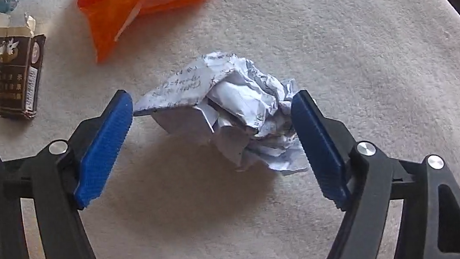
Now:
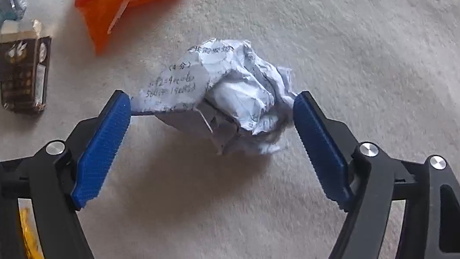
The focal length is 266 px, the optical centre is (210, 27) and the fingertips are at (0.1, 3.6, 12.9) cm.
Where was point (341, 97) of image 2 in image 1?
[357, 128]
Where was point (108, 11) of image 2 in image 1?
[118, 16]
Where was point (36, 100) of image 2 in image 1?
[26, 106]
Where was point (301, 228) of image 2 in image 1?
[309, 253]
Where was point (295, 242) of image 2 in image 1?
out of view
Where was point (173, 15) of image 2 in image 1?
[188, 28]
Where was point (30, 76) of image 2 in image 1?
[20, 79]
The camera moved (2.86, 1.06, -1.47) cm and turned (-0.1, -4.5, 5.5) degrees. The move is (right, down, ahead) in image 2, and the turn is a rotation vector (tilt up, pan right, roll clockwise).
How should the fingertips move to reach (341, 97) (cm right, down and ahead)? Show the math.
In image 1: (357, 128)
Lens distortion: too large to triangulate
Estimated depth ≈ 15.3 cm
Right of the camera ≈ 8.5 cm
Down from the camera ≈ 4.5 cm
From the fingertips = (right, down, depth) - fingertips = (8.5, 4.5, 15.3) - (0.1, 3.6, 12.9) = (8.4, 0.9, 2.4) cm
Is that point where the fingertips would close? no
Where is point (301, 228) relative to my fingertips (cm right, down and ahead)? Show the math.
In image 1: (309, 253)
Lens distortion: too large to triangulate
Estimated depth ≈ 12.3 cm
Right of the camera ≈ 5.6 cm
Down from the camera ≈ 12.5 cm
From the fingertips = (right, down, depth) - fingertips = (5.6, 12.5, 12.3) - (0.1, 3.6, 12.9) = (5.5, 8.9, -0.6) cm
Is that point where the fingertips would close? no
